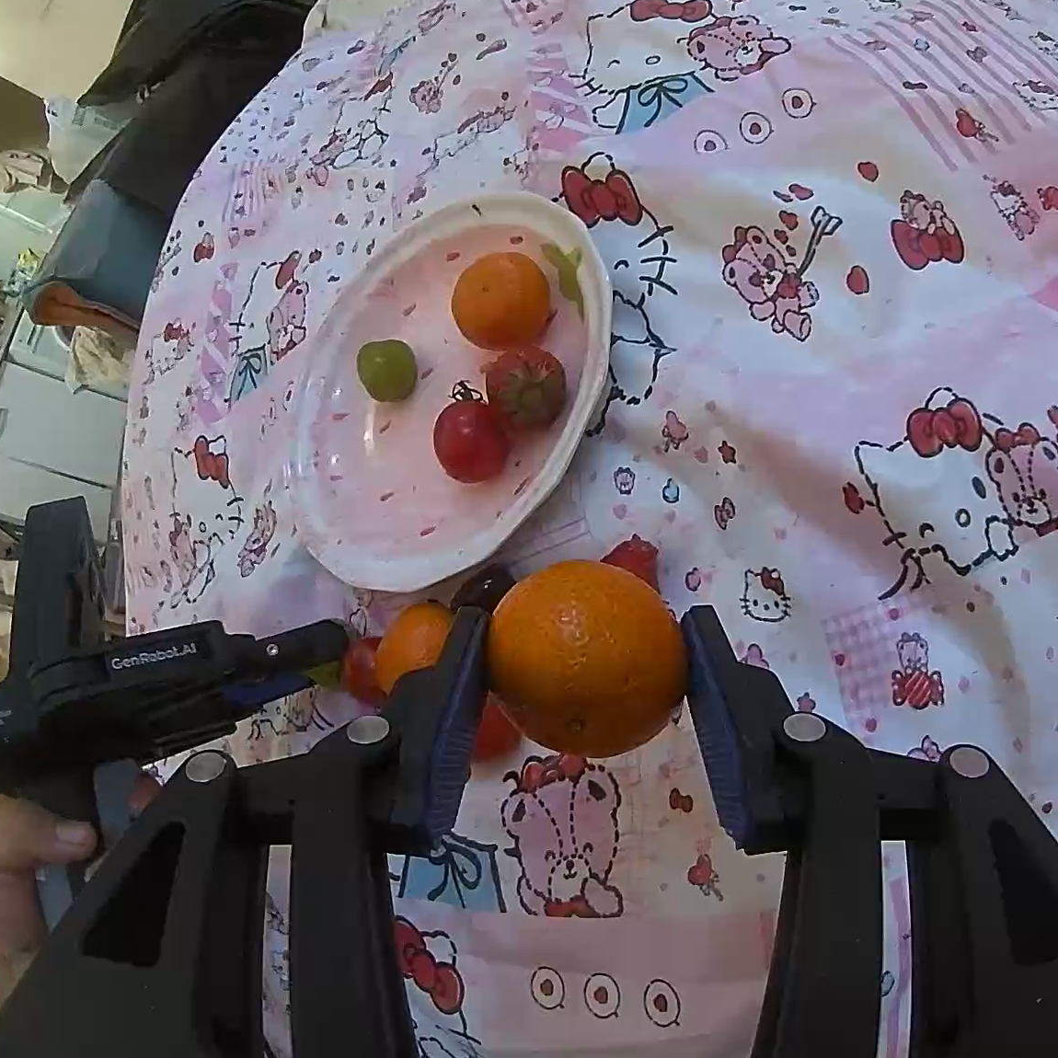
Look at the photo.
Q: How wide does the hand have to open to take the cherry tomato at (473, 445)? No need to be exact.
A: 30mm
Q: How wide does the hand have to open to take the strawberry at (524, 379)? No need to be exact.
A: 31mm
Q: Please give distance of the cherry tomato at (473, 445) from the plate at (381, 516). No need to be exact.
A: 75mm
